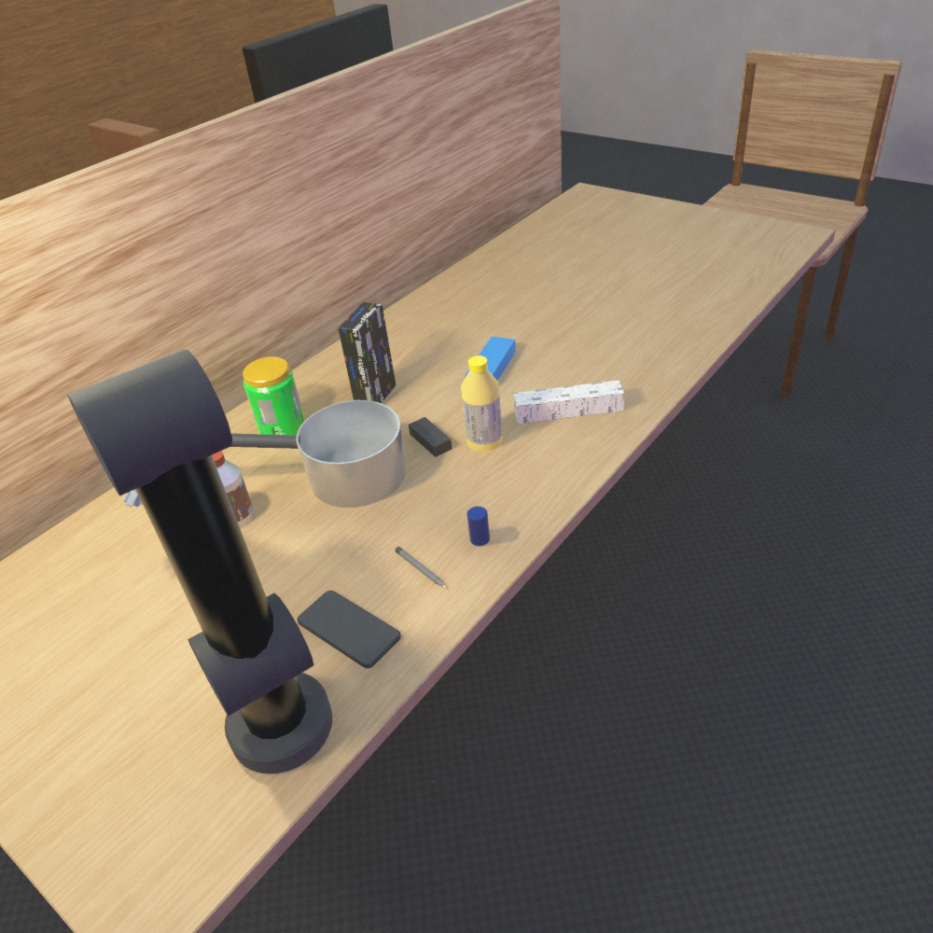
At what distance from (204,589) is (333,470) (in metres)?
0.482

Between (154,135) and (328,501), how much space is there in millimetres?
2522

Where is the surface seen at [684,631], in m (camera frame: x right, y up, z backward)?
(0.494, -0.373, -1.826)

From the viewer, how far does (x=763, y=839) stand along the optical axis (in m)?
1.459

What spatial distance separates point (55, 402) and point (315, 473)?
1.512 ft

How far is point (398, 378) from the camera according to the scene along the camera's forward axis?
1.590m

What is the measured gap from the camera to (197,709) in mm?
1037

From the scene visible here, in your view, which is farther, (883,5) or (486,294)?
(883,5)

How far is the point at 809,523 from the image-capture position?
204.7cm

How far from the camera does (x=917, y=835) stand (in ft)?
4.728

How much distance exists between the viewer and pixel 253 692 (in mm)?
871

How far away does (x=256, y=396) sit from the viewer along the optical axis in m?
1.392

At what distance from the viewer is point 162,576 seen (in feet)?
4.026

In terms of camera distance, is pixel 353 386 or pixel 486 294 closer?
pixel 353 386

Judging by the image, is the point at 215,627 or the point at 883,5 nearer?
the point at 215,627

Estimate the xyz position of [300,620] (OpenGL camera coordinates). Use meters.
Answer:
(-0.231, -0.216, -1.125)

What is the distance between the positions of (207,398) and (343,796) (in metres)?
1.147
